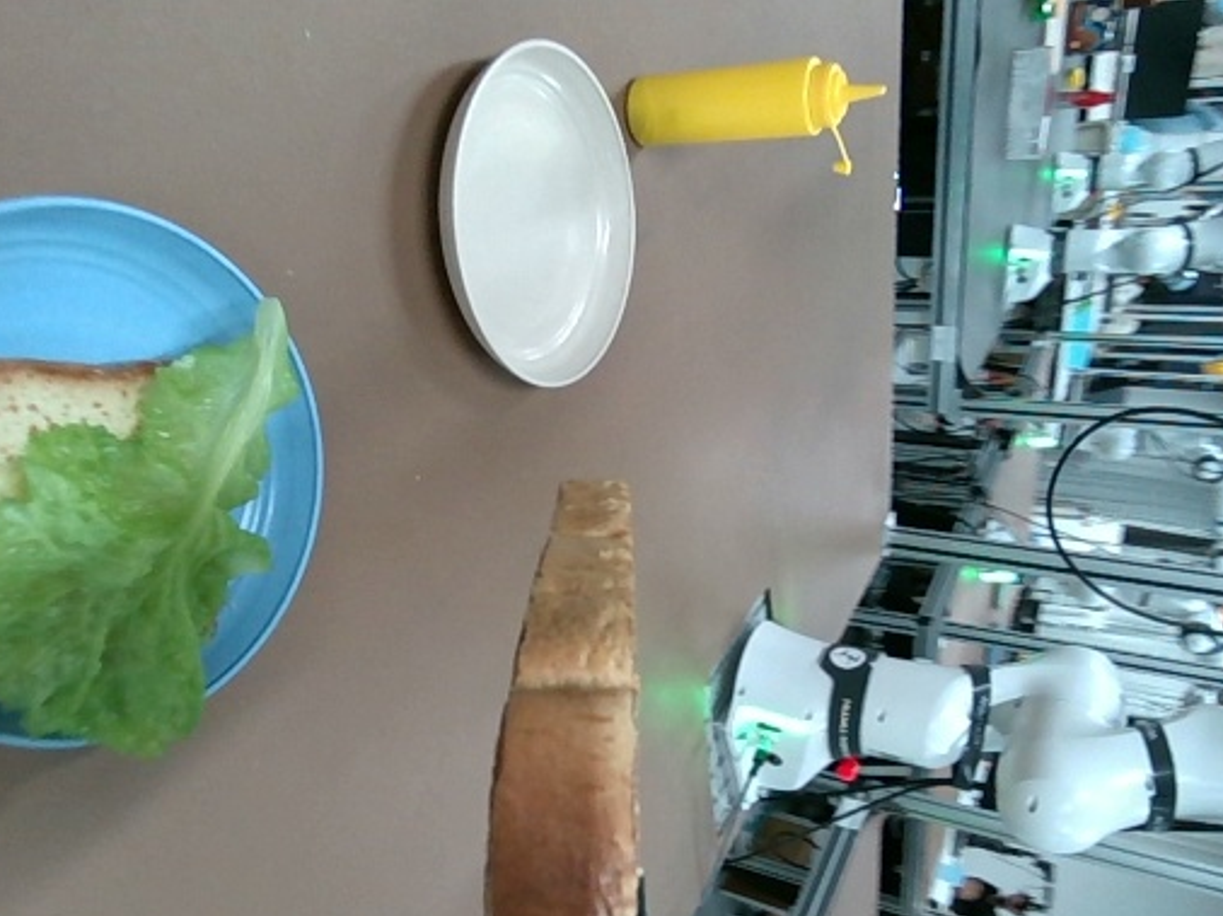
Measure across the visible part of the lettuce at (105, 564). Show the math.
True size: about 15.4 cm
Edges: (29, 730), (206, 346)
Apparent size = sqrt((206 - 29)^2 + (730 - 346)^2) = 423 px
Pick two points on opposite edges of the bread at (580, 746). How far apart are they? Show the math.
True size: about 1.8 cm
Edges: (499, 746), (634, 746)
Apparent size = 634 - 499 = 135 px
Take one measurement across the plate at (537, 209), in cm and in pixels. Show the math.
True size: about 19.8 cm
Edges: (537, 39), (537, 385)
Apparent size = 385 - 39 = 346 px
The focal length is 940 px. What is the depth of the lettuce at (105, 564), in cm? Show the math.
Depth = focal length * true size / apparent size = 940 * 15.4 / 423 = 34.2 cm
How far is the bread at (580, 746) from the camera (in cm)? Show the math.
Depth = focal length * true size / apparent size = 940 * 1.8 / 135 = 12.5 cm
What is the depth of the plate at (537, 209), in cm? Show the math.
Depth = focal length * true size / apparent size = 940 * 19.8 / 346 = 53.8 cm
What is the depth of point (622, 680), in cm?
13.4
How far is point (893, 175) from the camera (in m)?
1.42
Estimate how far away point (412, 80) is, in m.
0.49
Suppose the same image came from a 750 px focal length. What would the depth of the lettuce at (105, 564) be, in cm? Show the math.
Depth = focal length * true size / apparent size = 750 * 15.4 / 423 = 27.3 cm
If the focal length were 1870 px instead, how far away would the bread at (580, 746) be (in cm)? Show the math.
Depth = focal length * true size / apparent size = 1870 * 1.8 / 135 = 24.9 cm
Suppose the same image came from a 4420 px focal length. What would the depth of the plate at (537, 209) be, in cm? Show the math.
Depth = focal length * true size / apparent size = 4420 * 19.8 / 346 = 252.9 cm
